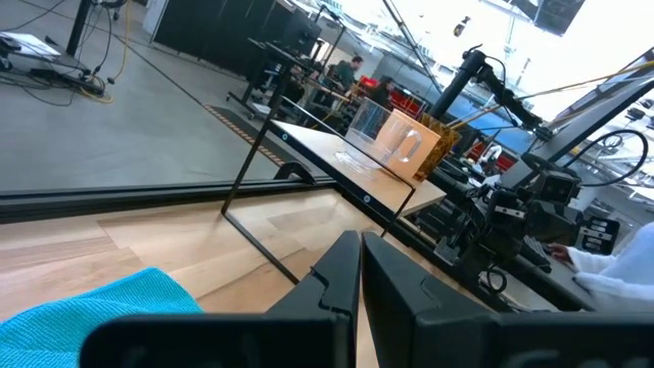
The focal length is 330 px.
Tell which is farther away: the spot at 24,97 or the spot at 114,66.
Answer:
The spot at 114,66
How far does the camera sit from the spot at 378,331?
Answer:
Roughly 8cm
How far into the scene is the spot at 28,72, counting from the camera?
Answer:
Roughly 199cm
Length of the straight line joining the spot at 475,57 and the spot at 27,278?
Answer:
Roughly 133cm
What depth does the camera see the spot at 27,278 at?
Answer:
Roughly 28cm
What's the camera's distance to the spot at 475,57?
Answer:
Roughly 120cm
